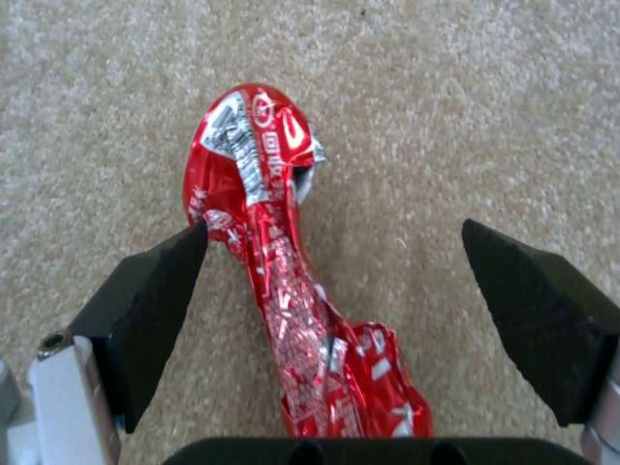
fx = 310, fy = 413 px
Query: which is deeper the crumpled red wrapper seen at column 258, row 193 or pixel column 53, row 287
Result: Of the two, the crumpled red wrapper seen at column 258, row 193 and pixel column 53, row 287, the farther is pixel column 53, row 287.
